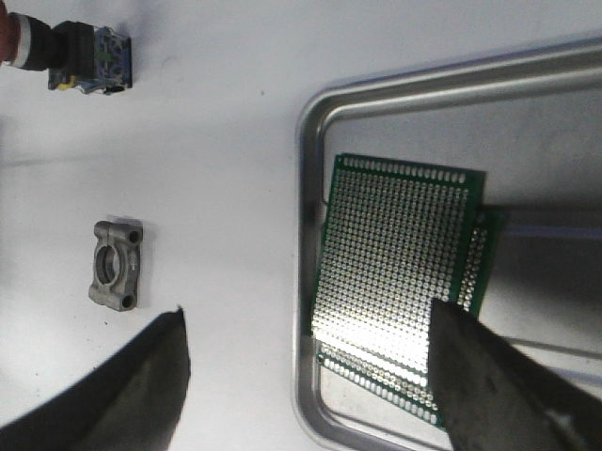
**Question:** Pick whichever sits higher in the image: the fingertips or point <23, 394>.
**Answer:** the fingertips

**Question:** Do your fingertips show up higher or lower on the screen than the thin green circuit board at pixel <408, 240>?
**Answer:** lower

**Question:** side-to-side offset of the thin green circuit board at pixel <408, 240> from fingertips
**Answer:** right 3.9cm

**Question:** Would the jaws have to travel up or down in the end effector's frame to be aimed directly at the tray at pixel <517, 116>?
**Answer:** up

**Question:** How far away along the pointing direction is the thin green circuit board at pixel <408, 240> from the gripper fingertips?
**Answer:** 6.6cm

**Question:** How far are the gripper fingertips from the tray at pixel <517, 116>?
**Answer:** 10.4cm

